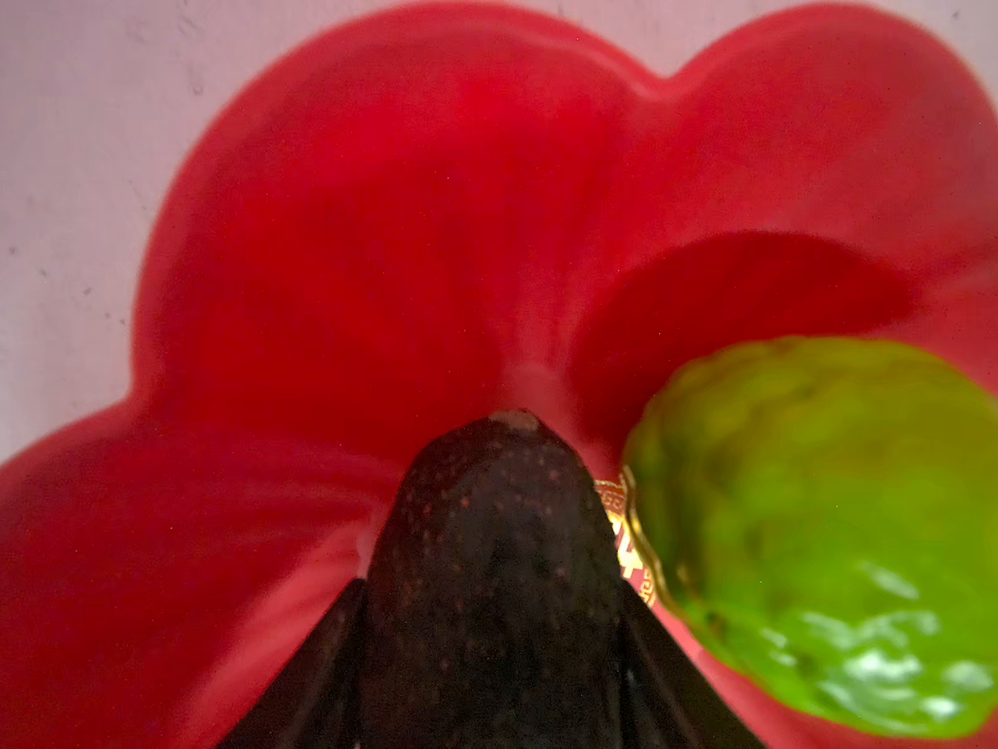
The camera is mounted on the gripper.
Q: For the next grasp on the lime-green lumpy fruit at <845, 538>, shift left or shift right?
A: right
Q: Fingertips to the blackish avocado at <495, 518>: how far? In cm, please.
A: 3.8
